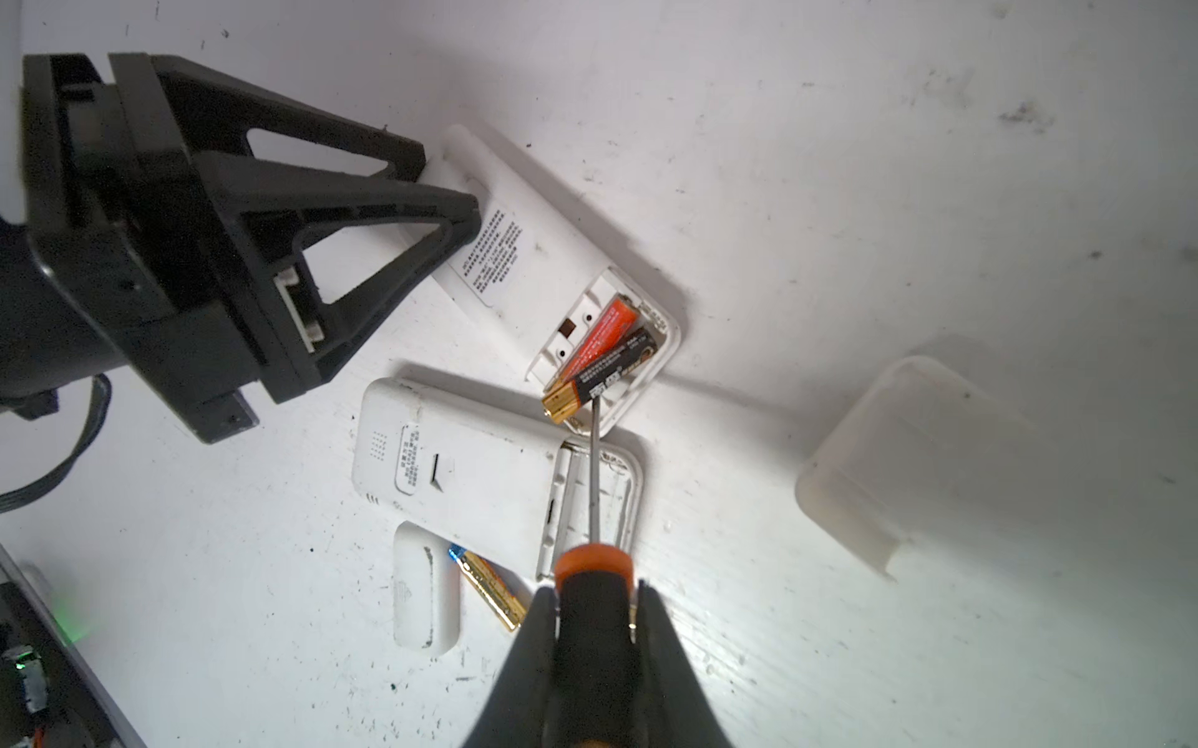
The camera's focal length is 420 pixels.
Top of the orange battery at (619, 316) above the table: 0.6 inches
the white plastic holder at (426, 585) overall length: 2.1 inches
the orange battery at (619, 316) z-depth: 5.7 inches
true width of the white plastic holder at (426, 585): 1.3 inches
